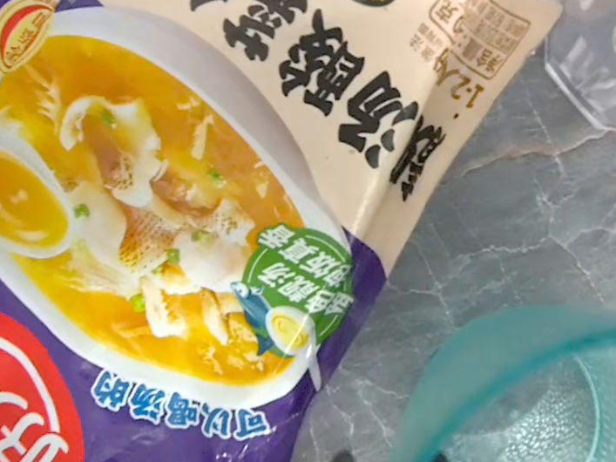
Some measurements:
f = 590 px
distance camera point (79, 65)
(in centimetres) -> Around 18.8 centimetres
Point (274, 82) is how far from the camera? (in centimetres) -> Around 17.0 centimetres
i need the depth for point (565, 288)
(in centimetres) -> Around 18.4 centimetres
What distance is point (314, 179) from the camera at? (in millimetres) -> Around 174 millimetres
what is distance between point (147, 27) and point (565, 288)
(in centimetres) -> Around 15.2 centimetres
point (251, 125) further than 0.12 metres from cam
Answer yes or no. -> Yes
